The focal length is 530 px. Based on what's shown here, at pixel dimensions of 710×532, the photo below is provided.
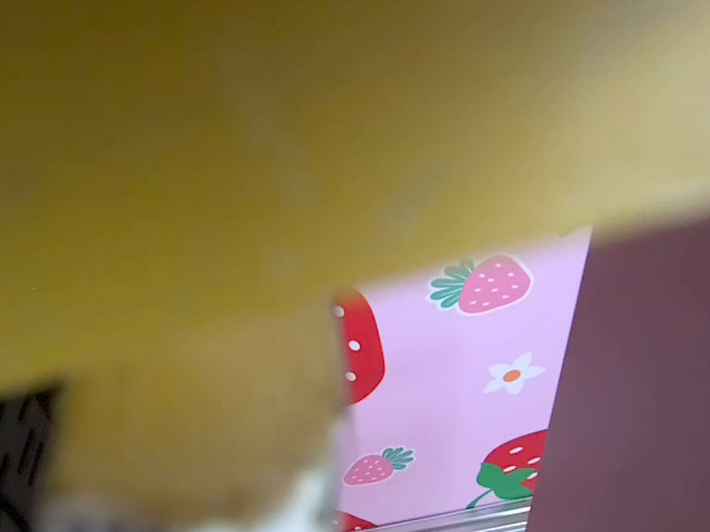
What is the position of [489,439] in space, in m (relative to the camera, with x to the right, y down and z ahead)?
(0.160, 0.209, 0.721)

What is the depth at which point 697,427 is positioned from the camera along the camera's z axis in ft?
0.84

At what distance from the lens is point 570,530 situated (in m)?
0.38

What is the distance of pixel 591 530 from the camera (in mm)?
353

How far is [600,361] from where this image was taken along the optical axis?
0.31m

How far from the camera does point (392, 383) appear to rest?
615 millimetres

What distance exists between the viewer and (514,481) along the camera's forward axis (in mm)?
797

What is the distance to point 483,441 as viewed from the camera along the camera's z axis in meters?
0.72

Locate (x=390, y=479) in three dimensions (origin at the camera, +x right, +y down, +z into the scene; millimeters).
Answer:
(45, 272, 732)

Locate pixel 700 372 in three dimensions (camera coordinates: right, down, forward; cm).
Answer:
(12.9, 4.2, 25.1)

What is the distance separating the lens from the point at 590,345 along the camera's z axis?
0.32 meters

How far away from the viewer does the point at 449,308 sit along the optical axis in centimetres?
56.9
